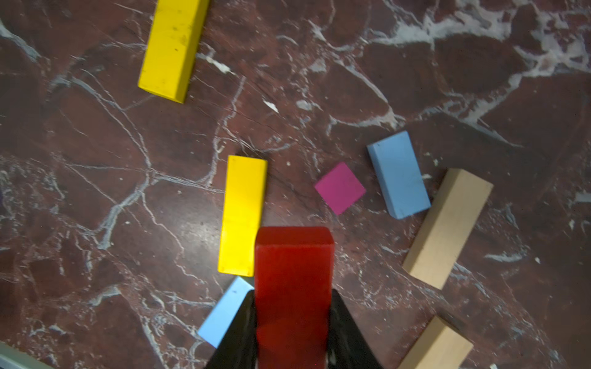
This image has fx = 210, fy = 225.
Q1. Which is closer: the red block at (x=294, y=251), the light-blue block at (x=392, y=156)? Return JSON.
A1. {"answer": "red block"}

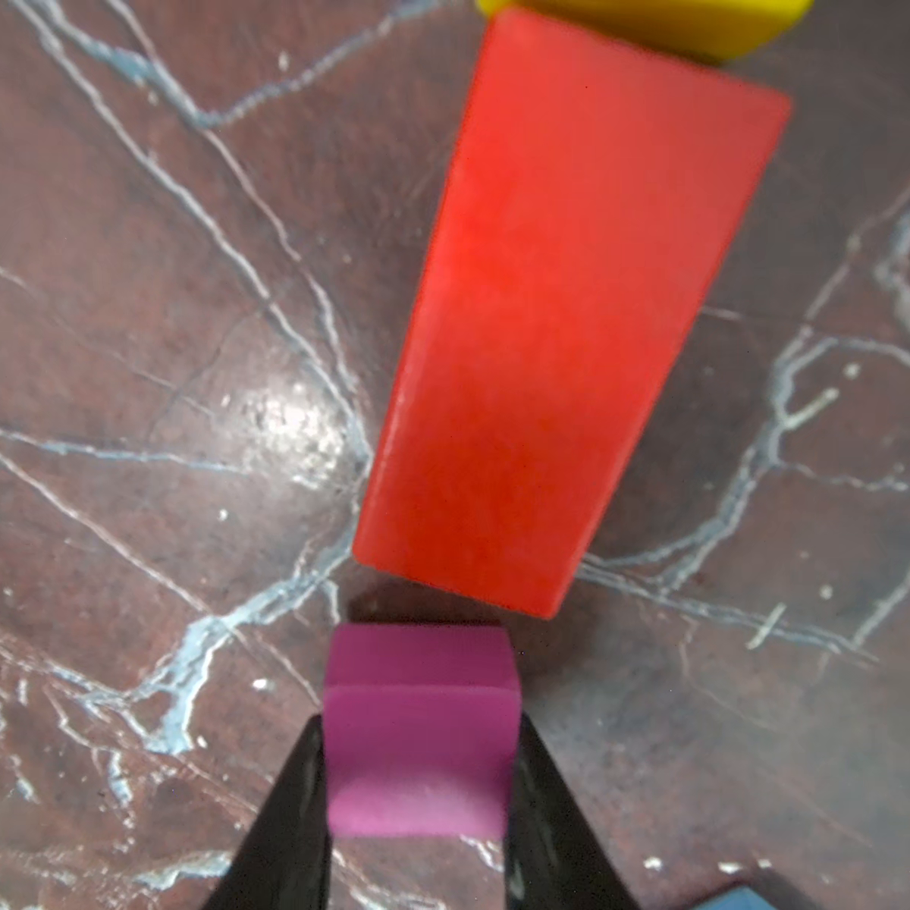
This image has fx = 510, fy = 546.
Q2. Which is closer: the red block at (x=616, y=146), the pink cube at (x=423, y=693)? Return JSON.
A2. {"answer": "red block"}

